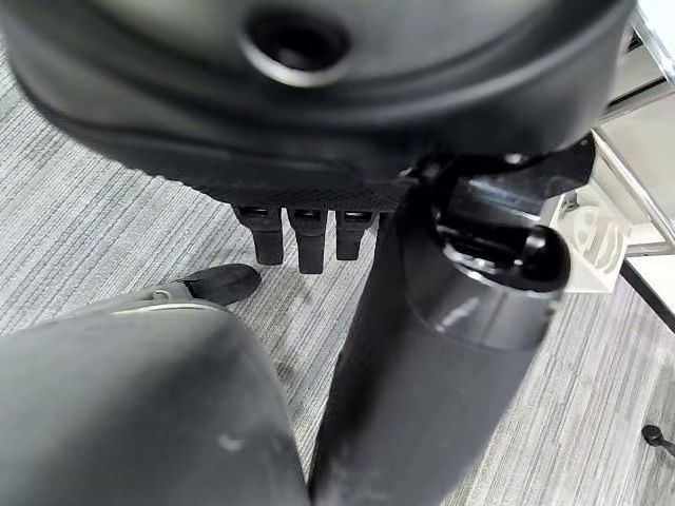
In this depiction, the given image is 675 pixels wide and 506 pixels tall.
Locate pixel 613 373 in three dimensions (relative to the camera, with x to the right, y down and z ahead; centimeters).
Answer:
(85.9, 35.8, 105.6)

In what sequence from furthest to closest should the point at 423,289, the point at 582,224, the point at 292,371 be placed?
the point at 582,224 → the point at 292,371 → the point at 423,289

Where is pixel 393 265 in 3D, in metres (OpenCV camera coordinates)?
(0.010, 0.000, 0.075)

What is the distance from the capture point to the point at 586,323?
1.014 metres

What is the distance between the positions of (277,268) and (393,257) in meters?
0.604

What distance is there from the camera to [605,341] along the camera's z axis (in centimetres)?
105.0

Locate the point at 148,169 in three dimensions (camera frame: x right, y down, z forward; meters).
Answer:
(-0.041, -0.019, 0.064)

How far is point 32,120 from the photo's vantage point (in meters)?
0.524

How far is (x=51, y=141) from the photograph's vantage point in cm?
53.3

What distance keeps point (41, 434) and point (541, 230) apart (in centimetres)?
17.7

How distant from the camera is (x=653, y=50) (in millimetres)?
280

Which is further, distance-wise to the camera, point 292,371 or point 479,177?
point 292,371

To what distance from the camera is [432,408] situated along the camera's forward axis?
0.260 feet

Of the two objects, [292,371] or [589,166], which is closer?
[589,166]

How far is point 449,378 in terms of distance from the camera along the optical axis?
0.074 m

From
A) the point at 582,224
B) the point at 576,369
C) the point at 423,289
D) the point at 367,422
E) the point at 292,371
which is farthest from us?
the point at 576,369

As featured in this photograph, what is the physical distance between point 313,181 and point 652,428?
5.305 feet

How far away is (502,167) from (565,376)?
113.6cm

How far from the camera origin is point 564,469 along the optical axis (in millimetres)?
938

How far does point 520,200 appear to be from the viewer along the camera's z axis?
0.067 metres

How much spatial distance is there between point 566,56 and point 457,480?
10.1cm

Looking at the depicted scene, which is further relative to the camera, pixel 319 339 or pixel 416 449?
pixel 319 339
